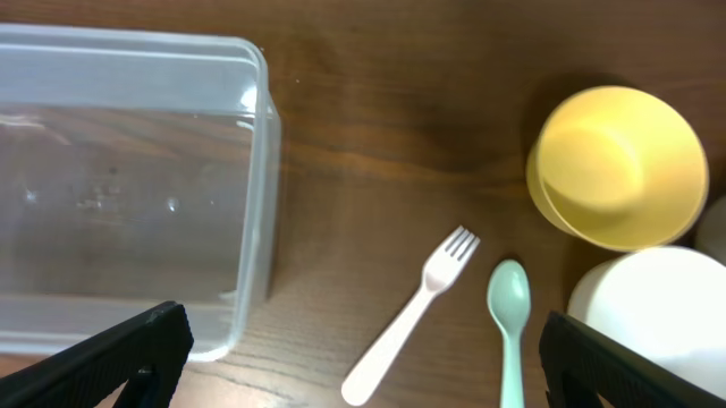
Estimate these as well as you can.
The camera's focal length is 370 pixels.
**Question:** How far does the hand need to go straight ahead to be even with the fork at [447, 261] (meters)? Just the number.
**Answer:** 0.177

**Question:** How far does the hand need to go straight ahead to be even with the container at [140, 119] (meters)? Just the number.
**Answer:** 0.241

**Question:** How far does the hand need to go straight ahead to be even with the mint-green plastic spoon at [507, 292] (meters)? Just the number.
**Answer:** 0.160

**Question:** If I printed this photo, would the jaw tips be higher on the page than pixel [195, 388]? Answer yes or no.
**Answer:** yes

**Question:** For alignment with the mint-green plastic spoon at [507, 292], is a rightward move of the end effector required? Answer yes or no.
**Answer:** yes

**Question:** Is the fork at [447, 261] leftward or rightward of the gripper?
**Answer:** right

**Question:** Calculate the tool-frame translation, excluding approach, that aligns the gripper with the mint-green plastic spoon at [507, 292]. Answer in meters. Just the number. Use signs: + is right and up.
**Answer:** (0.114, -0.111)

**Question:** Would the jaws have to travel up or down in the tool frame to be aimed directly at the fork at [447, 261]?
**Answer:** down

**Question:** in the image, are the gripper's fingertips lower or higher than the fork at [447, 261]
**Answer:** lower

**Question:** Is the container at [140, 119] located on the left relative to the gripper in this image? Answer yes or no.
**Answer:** yes

